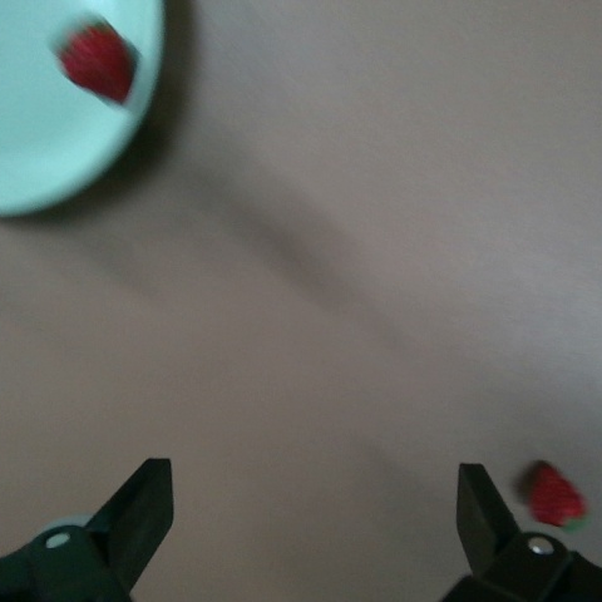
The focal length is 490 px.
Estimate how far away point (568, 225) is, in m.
0.258
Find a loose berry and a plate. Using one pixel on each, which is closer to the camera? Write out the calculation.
Loose berry: pixel (553, 494), depth ≈ 28.0 cm
Plate: pixel (3, 137), depth ≈ 25.1 cm
Comparison: 25.1 < 28.0
Closer to the camera: plate
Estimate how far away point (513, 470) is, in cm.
30.0
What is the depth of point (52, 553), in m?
0.099
